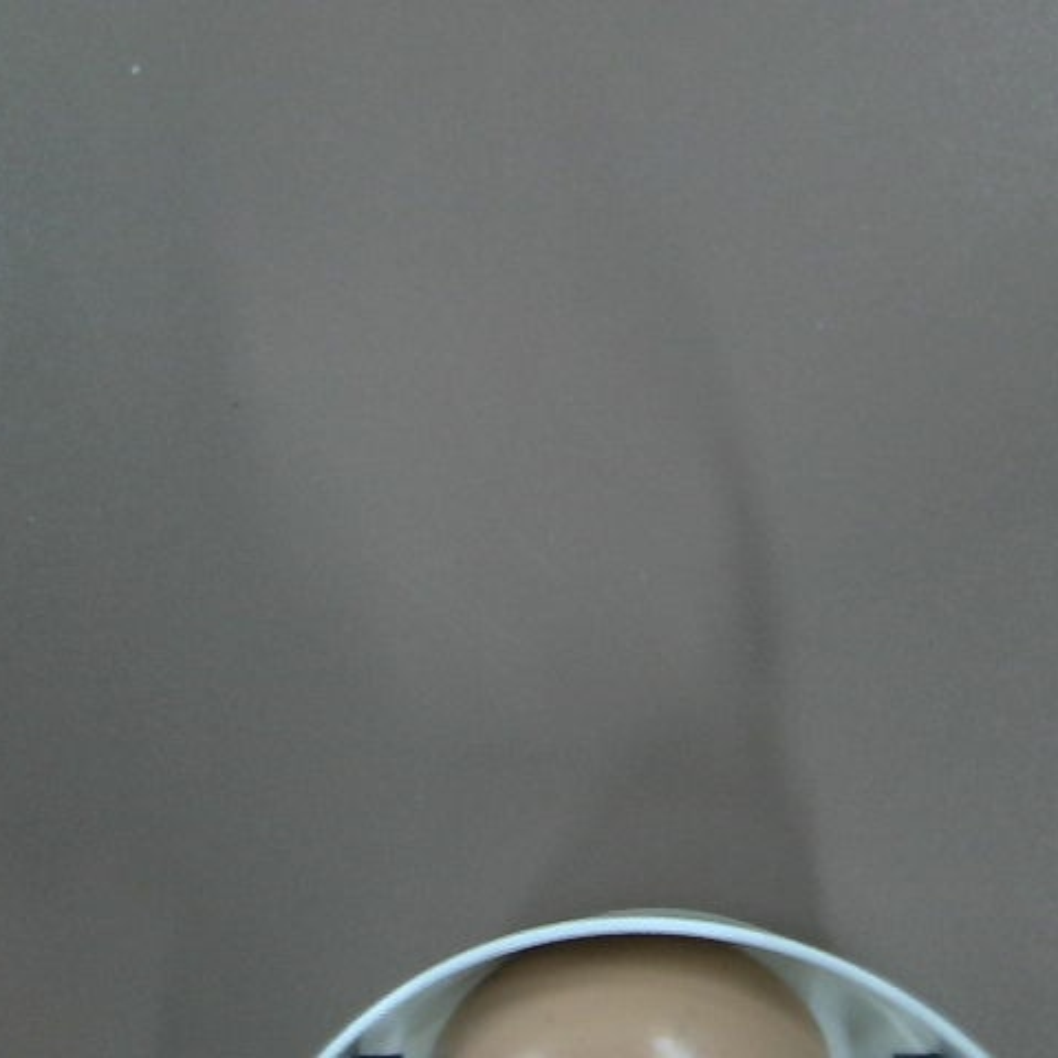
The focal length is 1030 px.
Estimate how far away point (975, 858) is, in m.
0.173
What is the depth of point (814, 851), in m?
0.176
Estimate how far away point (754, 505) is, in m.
0.181
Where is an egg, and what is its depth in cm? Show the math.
Pixel: (609, 997)
Endpoints: (466, 997), (796, 997)
Size in the image = 796 - 466 = 330 px
Actual size ≈ 5.4 cm
Distance from the camera = focal length * actual size / size in the image = 1030 * 5.4 / 330 = 16.9 cm
